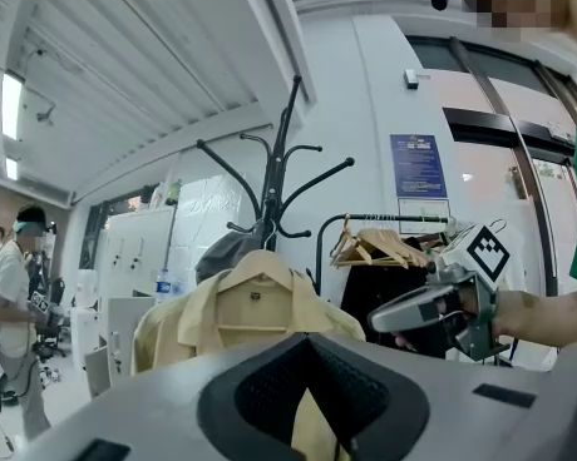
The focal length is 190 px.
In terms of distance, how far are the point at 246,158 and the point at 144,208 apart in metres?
0.833

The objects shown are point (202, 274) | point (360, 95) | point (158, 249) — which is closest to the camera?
point (202, 274)

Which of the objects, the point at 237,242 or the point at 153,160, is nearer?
the point at 237,242

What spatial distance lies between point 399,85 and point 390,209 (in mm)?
1096

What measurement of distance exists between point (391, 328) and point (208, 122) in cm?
208.0

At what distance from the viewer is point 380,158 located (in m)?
1.065

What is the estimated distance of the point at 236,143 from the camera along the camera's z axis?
1.573m

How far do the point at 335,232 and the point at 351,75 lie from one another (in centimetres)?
141.9

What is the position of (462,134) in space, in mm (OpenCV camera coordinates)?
(1192, -695, 945)

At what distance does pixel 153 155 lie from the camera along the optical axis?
1.943m

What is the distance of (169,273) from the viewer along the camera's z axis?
79.8 centimetres

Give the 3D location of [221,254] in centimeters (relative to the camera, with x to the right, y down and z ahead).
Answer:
(-14.1, 5.0, 38.6)

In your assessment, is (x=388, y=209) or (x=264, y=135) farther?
(x=264, y=135)

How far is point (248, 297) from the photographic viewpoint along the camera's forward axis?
30.7cm

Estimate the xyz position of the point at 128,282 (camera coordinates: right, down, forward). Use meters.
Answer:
(-0.954, 0.294, 0.924)

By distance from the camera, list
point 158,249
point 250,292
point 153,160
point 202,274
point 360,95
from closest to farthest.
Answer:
point 250,292
point 202,274
point 158,249
point 360,95
point 153,160

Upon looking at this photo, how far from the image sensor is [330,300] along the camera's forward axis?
0.950 m

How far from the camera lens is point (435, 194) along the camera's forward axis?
35.00 inches

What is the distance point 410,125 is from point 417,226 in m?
0.719

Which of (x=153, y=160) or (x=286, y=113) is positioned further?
(x=153, y=160)

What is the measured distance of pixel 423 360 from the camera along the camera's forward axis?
0.181 ft

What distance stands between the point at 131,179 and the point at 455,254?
337.2 cm

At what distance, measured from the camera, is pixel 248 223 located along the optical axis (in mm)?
799
